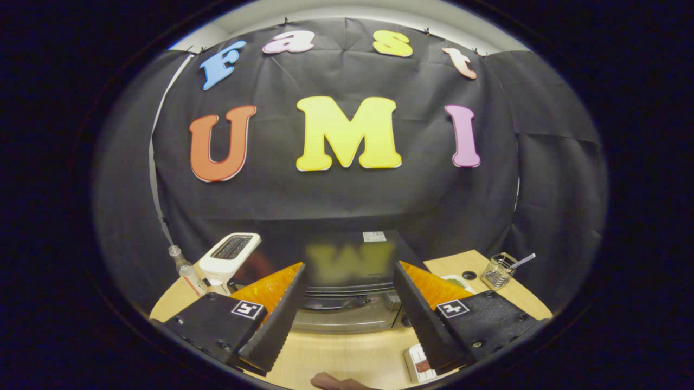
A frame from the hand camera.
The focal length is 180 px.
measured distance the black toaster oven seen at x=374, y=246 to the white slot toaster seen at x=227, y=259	33.3 cm.
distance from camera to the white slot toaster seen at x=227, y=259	29.9 cm.
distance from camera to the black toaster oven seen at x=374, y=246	33.0 cm.
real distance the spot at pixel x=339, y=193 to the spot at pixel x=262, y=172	26.4 cm.
